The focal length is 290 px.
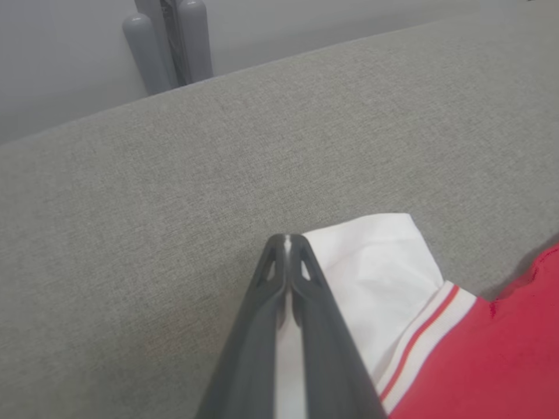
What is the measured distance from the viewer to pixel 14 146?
0.19m

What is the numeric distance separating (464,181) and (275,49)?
0.48 meters

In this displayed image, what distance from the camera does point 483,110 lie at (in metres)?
0.23

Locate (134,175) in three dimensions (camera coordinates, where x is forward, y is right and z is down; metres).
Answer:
(0.181, -0.090, -0.021)

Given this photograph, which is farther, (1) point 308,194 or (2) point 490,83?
(2) point 490,83

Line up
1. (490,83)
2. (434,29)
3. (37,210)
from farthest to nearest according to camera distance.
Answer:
1. (434,29)
2. (490,83)
3. (37,210)

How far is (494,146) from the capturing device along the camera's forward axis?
0.713 ft

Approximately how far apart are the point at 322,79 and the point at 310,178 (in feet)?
0.32

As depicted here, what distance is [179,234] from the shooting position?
0.17 metres

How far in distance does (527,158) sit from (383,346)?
0.20 metres

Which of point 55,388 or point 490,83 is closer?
point 55,388

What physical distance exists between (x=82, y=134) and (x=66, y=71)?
12.07 inches

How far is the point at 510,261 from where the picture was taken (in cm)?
18.1

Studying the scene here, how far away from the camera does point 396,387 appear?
13.8 centimetres

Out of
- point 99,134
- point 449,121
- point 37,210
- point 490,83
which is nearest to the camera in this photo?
point 37,210

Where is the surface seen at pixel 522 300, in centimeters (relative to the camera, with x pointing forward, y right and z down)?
(16.7, 15.4, 5.8)

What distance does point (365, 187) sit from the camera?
189 millimetres

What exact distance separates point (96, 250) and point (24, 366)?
0.211 ft

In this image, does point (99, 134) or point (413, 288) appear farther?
point (99, 134)

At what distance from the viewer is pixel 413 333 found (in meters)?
0.15

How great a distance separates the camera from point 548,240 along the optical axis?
7.53 inches

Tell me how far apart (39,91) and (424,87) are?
1.651ft

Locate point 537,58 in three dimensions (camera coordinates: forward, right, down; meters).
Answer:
(0.279, 0.270, -0.159)
